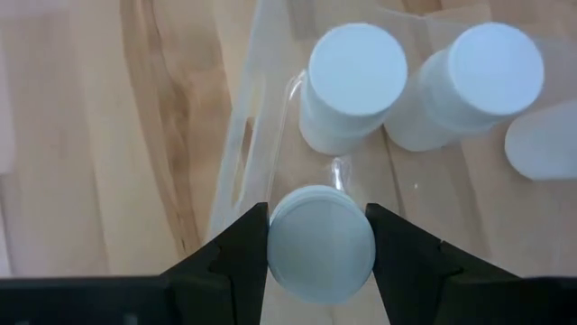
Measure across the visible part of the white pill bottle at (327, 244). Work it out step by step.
Real size ≈ 3.1 cm
Edges: (268, 244), (374, 244)
Size in the image = 374 - 268 = 106 px
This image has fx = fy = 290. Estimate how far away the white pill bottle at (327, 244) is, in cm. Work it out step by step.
Depth = focal length × real size / size in the image = 290 × 3.1 / 106 = 8.5 cm
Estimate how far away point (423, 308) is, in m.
0.067
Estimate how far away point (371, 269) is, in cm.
8.7
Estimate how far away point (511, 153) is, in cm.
14.7
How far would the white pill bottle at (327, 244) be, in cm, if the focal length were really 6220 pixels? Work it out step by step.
Depth = focal length × real size / size in the image = 6220 × 3.1 / 106 = 181.9 cm
